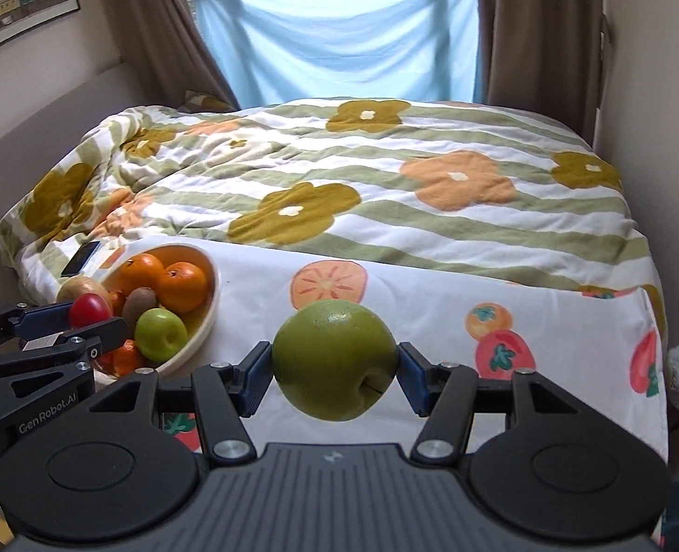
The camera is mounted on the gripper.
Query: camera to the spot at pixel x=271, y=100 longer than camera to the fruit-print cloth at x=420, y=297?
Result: Yes
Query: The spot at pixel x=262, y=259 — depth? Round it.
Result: Around 0.41 metres
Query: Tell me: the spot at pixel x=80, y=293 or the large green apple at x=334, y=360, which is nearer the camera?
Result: The large green apple at x=334, y=360
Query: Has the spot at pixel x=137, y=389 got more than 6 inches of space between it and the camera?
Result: No
